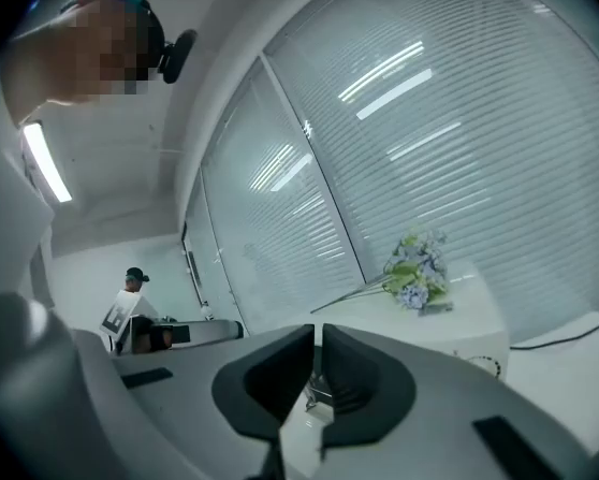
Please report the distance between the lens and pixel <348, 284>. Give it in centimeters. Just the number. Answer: 50.7
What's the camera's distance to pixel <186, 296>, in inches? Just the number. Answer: 111.2
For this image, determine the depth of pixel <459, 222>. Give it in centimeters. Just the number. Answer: 28.1
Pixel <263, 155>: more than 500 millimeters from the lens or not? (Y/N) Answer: Y
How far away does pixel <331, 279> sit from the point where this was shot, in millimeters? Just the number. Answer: 555
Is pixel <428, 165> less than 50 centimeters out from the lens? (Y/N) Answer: Y
